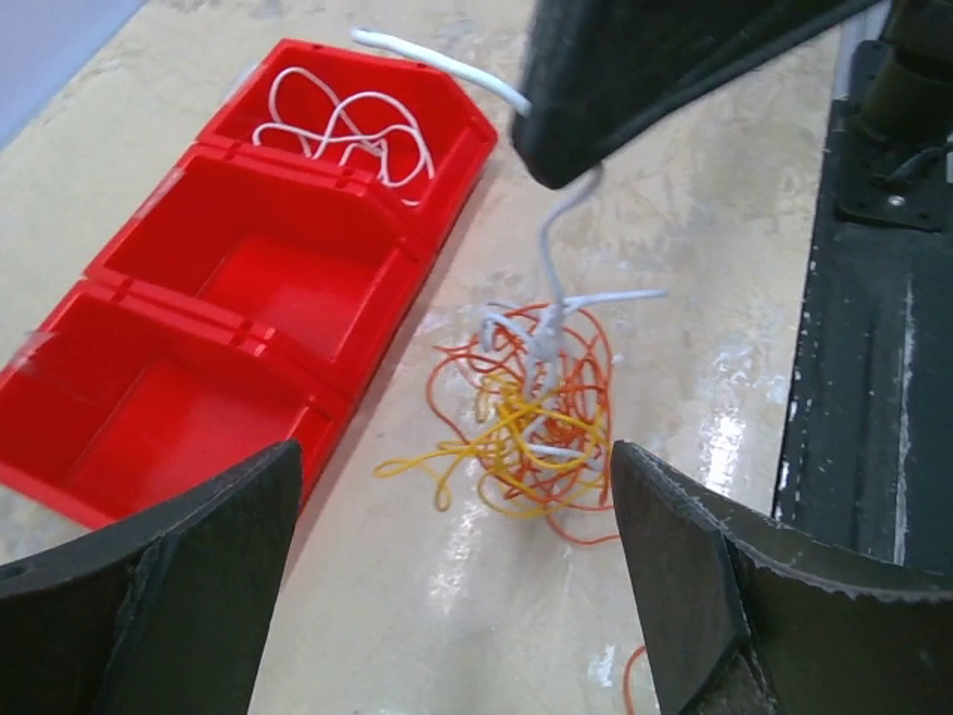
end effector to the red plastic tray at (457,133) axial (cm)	34.8
